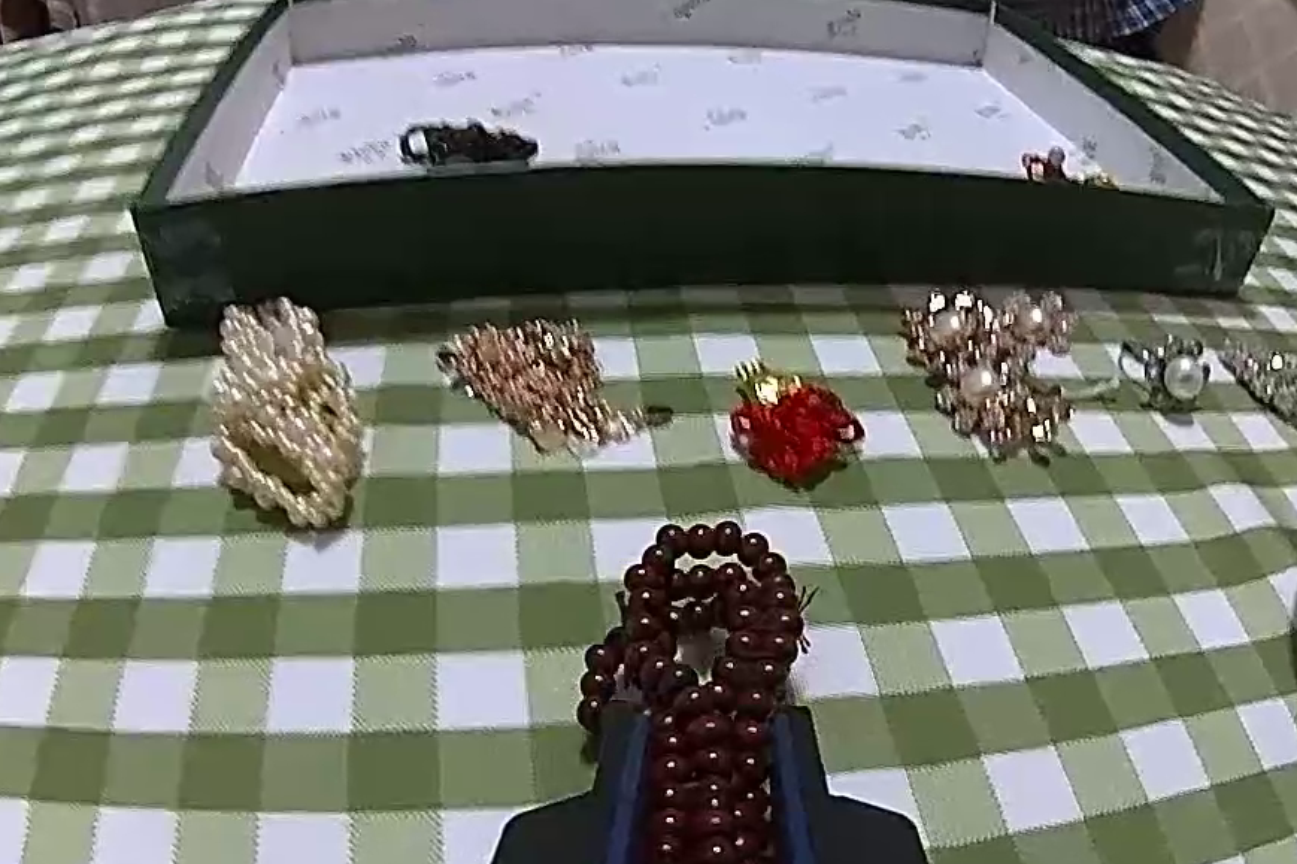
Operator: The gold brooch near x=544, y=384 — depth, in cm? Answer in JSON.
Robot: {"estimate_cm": 19.4}
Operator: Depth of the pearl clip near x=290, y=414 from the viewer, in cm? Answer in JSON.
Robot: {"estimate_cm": 16.2}
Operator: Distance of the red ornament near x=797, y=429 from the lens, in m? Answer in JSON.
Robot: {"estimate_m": 0.183}
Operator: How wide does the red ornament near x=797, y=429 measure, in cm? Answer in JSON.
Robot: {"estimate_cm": 2.7}
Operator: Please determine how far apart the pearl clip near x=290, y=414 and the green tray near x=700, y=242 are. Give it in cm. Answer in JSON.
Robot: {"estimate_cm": 10.8}
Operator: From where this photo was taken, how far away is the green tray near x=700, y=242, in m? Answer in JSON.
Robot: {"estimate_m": 0.220}
